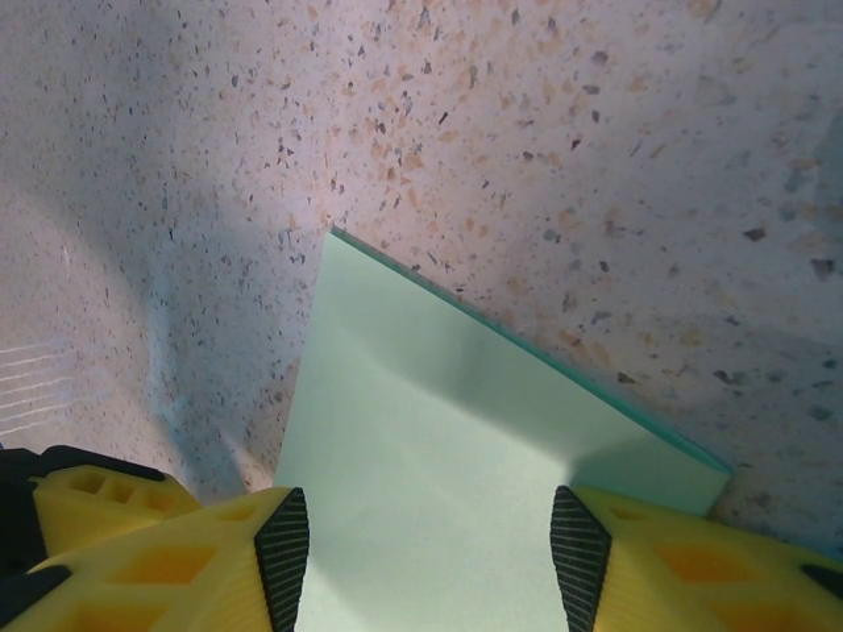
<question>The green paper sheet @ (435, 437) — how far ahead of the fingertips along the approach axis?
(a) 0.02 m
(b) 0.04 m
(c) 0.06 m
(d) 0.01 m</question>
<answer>(a) 0.02 m</answer>
